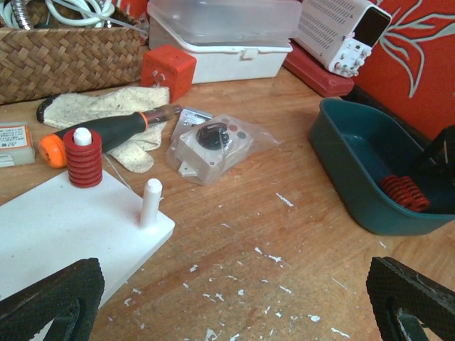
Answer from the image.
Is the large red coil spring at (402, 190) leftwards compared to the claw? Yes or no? no
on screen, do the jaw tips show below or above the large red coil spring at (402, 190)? below
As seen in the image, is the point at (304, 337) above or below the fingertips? below
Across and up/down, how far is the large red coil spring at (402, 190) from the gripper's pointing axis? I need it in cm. right: 24.8 and down: 12.6
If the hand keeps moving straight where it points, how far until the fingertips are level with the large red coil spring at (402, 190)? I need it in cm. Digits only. 28.8
